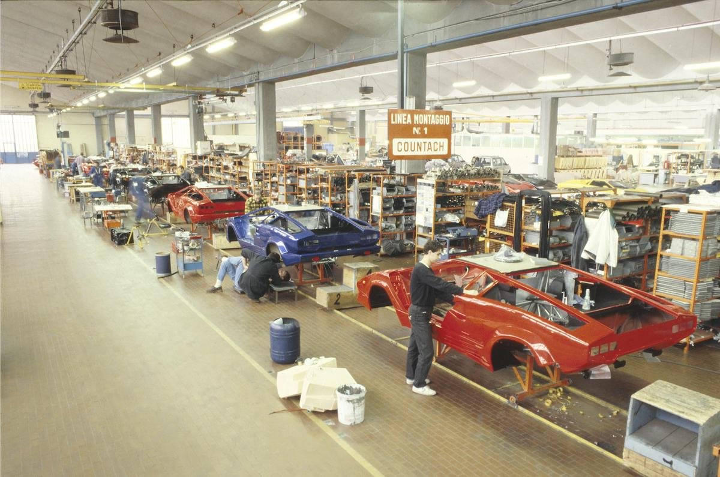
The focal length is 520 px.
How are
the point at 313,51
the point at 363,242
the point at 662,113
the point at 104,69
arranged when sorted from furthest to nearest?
the point at 662,113
the point at 104,69
the point at 313,51
the point at 363,242

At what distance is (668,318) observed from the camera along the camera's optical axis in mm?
6039

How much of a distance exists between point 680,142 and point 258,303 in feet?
144

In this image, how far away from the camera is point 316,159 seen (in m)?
34.3

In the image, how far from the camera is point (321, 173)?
16266 mm

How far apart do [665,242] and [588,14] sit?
491 centimetres

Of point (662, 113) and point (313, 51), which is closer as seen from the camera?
point (313, 51)

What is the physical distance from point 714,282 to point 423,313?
17.4 feet

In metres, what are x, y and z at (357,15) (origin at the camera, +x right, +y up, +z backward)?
(-0.08, 6.30, -14.59)

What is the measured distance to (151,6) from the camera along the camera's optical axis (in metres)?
17.2

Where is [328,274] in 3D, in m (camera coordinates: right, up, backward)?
(-0.70, -0.80, -11.49)

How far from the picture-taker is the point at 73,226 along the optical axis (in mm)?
18312

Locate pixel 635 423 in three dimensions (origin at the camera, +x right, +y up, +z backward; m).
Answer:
(2.56, -1.72, -4.79)

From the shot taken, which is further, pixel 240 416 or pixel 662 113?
pixel 662 113

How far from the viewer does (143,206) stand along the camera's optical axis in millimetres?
18578

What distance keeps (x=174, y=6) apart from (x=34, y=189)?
19.3 m

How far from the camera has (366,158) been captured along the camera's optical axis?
3612 cm

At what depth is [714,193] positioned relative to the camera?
9.65 metres

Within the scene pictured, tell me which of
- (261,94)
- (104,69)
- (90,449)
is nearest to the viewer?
(90,449)

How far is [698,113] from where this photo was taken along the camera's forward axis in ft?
125

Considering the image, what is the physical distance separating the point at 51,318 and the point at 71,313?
0.32 meters

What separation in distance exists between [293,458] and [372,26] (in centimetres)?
1315

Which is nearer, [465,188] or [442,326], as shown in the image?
[442,326]
